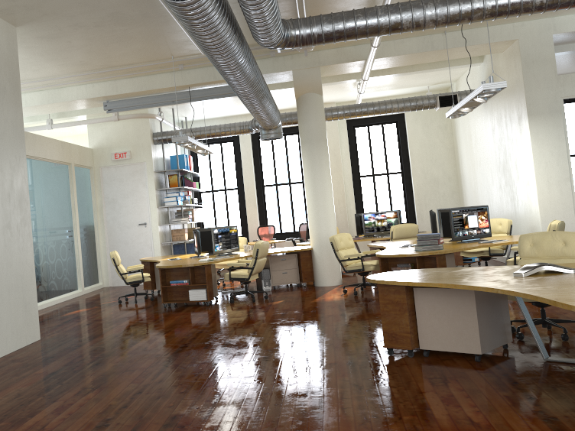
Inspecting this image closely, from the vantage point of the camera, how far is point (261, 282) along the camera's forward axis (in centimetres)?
1322

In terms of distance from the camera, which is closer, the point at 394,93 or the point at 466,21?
the point at 466,21

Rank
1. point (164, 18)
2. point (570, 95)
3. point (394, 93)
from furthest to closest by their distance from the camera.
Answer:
point (394, 93) → point (570, 95) → point (164, 18)

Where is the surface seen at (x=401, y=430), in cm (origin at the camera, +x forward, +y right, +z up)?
(463, 71, -137)

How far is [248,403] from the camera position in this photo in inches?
213

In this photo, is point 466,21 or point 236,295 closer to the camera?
point 466,21

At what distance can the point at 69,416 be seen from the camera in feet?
17.1

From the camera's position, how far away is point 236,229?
44.2 ft

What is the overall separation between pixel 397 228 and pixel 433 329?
7.81m

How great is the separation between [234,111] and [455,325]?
44.6 feet

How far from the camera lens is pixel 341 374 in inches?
246

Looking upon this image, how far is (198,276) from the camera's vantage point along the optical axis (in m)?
11.7

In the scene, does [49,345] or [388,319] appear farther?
[49,345]

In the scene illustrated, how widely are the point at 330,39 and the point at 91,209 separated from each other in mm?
10008

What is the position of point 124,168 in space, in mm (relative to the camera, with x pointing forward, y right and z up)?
(16521, -4038, 1166)

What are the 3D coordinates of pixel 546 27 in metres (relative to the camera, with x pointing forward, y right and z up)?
(12.80, 4.43, 3.31)

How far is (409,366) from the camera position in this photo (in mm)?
6412

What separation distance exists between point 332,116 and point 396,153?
40.9 ft

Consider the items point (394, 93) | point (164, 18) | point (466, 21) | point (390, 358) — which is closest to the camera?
point (390, 358)

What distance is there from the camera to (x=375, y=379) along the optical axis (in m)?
5.99

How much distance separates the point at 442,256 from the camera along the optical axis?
10104 mm

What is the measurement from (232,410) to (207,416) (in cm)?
22

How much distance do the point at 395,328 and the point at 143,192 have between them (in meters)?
10.8
